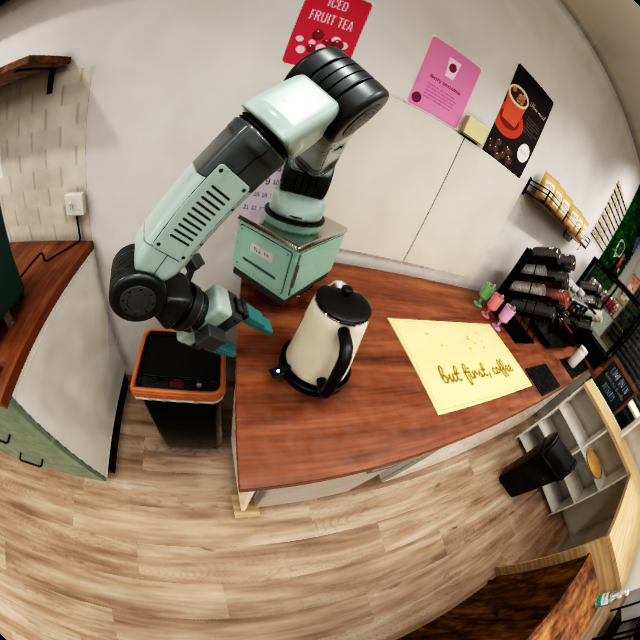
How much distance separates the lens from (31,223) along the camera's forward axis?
57.9cm

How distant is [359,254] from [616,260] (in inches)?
122.00

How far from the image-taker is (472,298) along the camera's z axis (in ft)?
4.327

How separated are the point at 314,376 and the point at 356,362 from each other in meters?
0.187

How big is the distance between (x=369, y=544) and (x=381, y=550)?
81 mm

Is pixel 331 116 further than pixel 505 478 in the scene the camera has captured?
No

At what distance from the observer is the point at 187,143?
2.104 feet

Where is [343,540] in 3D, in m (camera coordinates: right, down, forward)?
(0.118, 1.109, 1.038)

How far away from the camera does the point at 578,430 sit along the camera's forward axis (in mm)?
1326

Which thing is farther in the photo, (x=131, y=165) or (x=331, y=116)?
(x=131, y=165)

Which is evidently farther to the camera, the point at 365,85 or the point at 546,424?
the point at 546,424

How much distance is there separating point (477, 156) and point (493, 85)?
1.084ft

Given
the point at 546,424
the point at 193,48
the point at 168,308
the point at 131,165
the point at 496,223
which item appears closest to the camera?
the point at 168,308

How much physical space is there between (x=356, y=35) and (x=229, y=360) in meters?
1.543

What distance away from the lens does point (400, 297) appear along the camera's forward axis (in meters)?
1.055

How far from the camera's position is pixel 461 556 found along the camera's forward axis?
1021 mm

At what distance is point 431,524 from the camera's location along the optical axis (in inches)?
46.31

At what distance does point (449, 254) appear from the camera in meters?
1.177

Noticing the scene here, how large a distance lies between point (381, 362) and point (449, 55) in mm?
1089

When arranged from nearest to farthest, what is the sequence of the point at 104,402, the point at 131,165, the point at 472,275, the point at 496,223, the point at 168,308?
the point at 168,308 < the point at 131,165 < the point at 104,402 < the point at 496,223 < the point at 472,275

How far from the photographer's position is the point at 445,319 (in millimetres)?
1048

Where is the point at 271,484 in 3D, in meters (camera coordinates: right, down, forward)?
(-0.090, 0.304, 0.430)

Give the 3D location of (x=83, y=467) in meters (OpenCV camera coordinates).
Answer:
(-0.906, 0.565, 0.638)
